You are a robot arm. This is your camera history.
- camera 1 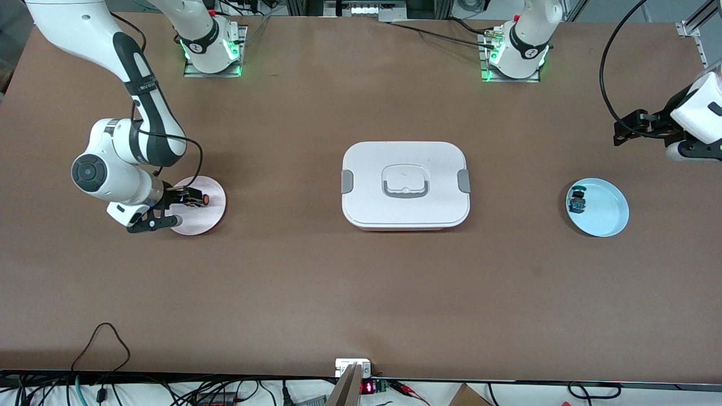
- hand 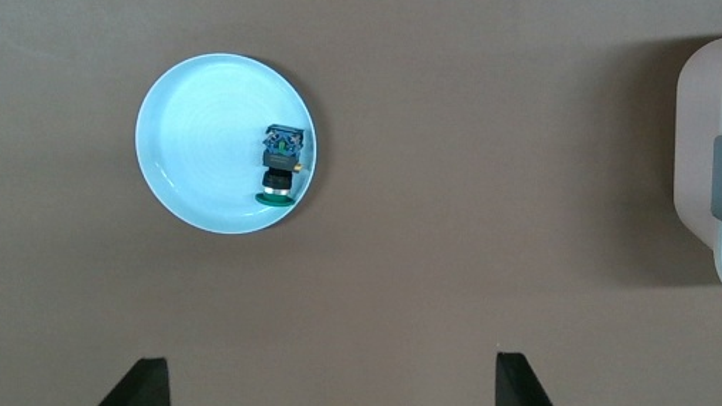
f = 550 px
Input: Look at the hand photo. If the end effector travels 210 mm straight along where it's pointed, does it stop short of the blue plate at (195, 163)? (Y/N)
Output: Y
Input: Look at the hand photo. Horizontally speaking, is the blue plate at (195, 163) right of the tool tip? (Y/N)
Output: N
